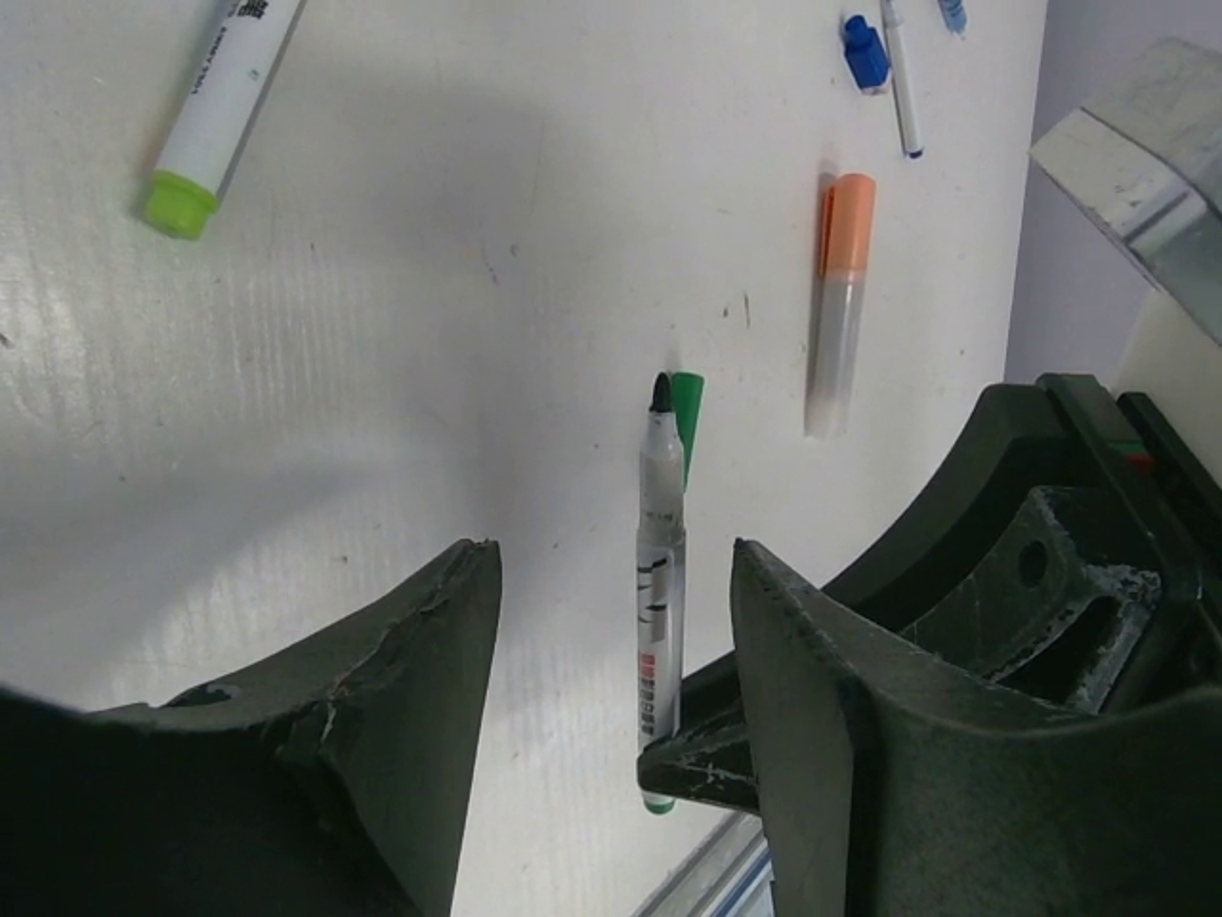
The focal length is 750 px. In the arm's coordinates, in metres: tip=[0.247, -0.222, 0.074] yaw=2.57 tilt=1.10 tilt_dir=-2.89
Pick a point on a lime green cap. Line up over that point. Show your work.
Lime green cap: pixel (180, 209)
Where the gripper would land: (422, 514)
Gap right in the image ≈ -0.056 m
Gap up in the image ≈ 0.065 m
Image right, in the arm's axes = (cos(yaw), sin(yaw)) = (cos(2.57), sin(2.57)) = (-0.841, 0.541)
Image up, in the arm's axes = (-sin(yaw), cos(yaw)) = (-0.541, -0.841)
Move = gap right × image right + gap up × image up = -0.056 × (-0.841, 0.541) + 0.065 × (-0.541, -0.841) = (0.012, -0.085) m
Goal = tip + move = (0.247, -0.222) + (0.012, -0.085) = (0.259, -0.307) m
Length of the move = √(0.012² + (-0.085)²) = 0.086 m
Already lined up (within 0.02 m)? 0.086 ≥ 0.02, so no
